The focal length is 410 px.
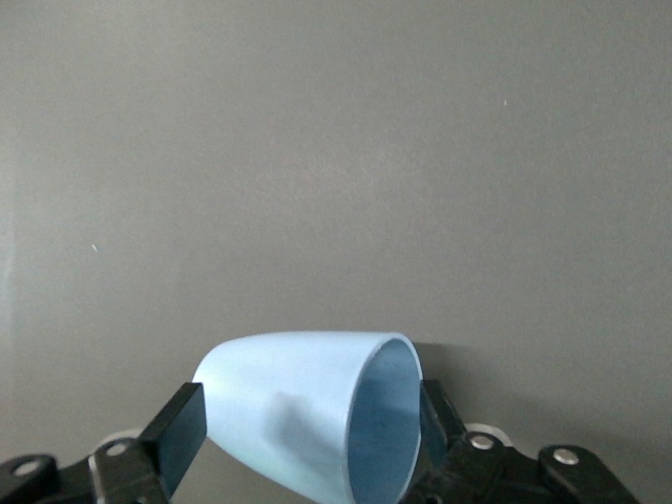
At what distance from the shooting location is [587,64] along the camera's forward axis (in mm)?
182

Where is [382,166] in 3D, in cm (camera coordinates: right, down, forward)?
(2.4, -5.0, 22.7)

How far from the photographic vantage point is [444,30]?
8.40 inches

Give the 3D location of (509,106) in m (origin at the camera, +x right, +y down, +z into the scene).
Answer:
(0.083, -0.073, 0.197)

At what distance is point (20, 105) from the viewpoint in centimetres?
42.1

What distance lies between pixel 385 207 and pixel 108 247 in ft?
0.823

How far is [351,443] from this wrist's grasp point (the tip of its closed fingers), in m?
0.044

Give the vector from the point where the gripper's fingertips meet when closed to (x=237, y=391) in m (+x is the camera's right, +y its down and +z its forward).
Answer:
(-0.032, -0.006, 0.004)

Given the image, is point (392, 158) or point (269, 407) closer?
point (269, 407)

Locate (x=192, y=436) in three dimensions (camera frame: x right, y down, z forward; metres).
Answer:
(-0.051, 0.062, 0.140)

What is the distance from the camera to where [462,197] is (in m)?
0.206

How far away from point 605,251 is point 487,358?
0.233 ft

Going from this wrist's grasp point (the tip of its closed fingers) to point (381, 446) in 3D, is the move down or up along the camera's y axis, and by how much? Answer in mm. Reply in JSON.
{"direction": "down", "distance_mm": 26}

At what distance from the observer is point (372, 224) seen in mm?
229

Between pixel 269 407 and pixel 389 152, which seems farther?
pixel 389 152

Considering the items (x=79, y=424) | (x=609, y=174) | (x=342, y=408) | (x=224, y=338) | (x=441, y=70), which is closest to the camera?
(x=342, y=408)

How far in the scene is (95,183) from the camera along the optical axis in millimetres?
355

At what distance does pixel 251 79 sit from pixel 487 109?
0.524 ft

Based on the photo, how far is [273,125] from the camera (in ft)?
0.868

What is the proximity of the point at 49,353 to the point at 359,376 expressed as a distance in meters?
0.368

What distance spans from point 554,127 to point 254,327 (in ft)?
0.668

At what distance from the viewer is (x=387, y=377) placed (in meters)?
0.191

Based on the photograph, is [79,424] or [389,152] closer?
[389,152]

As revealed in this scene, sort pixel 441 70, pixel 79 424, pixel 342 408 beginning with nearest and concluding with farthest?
pixel 342 408, pixel 441 70, pixel 79 424

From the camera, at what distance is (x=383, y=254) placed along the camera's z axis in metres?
0.225

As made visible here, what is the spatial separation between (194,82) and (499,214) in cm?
23.9

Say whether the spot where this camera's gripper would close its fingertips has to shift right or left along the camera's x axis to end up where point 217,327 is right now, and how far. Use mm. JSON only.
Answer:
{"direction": "left", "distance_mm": 74}
